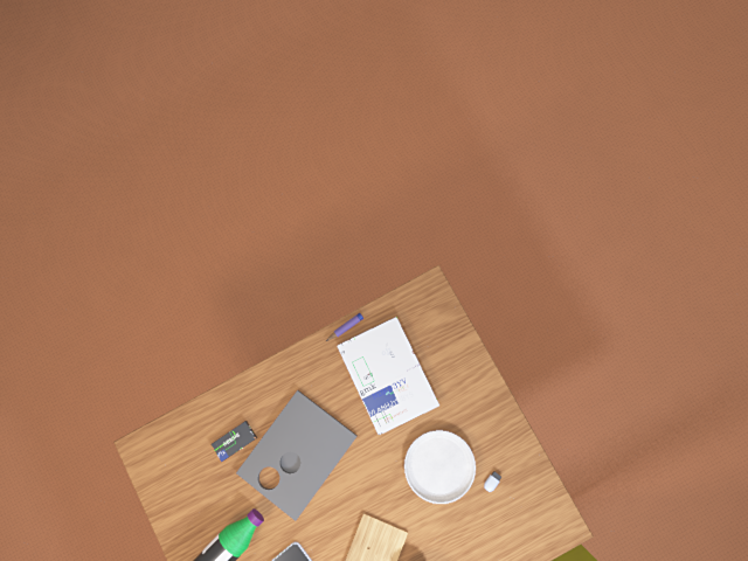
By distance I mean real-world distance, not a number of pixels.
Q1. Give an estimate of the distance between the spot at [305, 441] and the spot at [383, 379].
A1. 0.188m

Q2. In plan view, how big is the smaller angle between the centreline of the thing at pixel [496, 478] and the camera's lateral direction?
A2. 53°

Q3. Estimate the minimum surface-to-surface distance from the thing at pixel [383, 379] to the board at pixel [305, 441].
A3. 0.038m

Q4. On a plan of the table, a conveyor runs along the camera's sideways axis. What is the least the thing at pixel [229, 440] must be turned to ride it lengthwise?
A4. 34°

